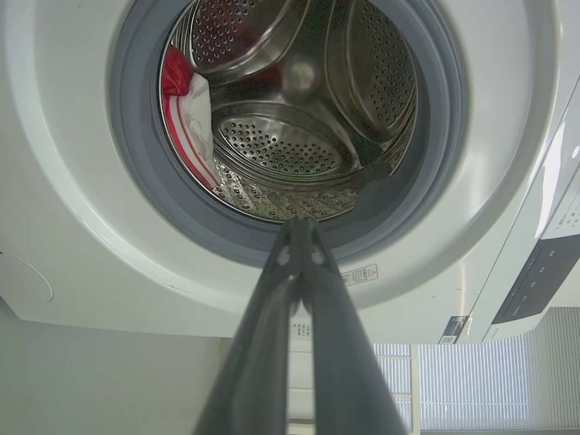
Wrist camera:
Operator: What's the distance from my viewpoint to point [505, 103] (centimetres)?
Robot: around 25.5 centimetres
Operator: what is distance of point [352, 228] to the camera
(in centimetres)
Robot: around 37.8 centimetres
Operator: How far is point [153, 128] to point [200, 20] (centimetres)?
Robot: around 37.9 centimetres
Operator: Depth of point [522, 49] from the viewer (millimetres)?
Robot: around 229 millimetres
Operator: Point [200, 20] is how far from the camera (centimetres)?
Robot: around 59.1 centimetres
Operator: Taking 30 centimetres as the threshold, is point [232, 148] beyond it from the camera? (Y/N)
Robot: Y
